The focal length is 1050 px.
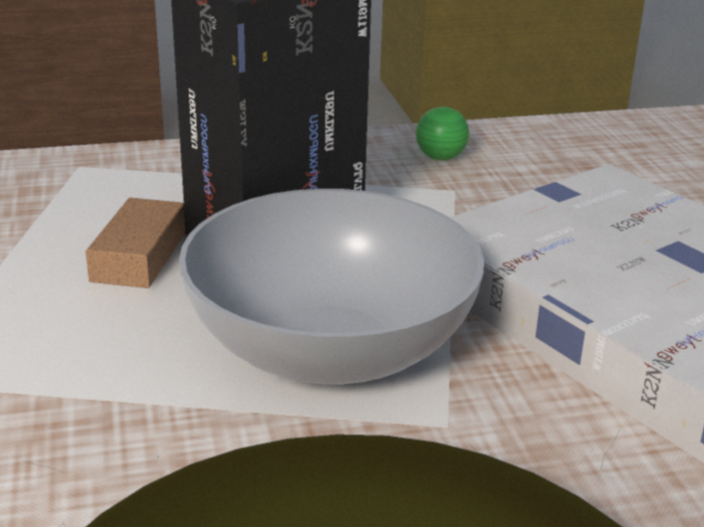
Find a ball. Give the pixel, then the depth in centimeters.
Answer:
(442, 133), 76.3 centimeters

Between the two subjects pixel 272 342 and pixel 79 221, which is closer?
pixel 272 342

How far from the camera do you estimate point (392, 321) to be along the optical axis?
0.58 meters

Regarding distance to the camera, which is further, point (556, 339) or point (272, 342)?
point (556, 339)

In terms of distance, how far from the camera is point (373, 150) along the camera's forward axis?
2.633 ft

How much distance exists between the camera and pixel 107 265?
612 mm

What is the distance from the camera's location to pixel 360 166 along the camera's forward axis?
25.83 inches

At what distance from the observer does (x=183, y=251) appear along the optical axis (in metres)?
0.54

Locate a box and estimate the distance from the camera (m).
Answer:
(135, 243), 0.618 m

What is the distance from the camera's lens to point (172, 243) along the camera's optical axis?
651 millimetres

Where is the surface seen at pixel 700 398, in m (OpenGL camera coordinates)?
(0.159, -0.062, -0.480)

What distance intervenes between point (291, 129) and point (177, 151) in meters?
0.21

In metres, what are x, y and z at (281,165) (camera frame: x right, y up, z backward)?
(-0.041, 0.057, -0.613)

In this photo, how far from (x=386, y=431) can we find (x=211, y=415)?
3.38 inches

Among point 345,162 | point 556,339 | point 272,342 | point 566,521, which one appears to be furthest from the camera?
point 345,162

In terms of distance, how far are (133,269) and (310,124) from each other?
13.3 cm

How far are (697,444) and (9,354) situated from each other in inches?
13.75

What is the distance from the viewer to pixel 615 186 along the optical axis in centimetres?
67.3

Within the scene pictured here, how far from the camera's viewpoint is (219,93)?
590 mm

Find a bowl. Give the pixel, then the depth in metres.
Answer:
(331, 282), 0.608 metres
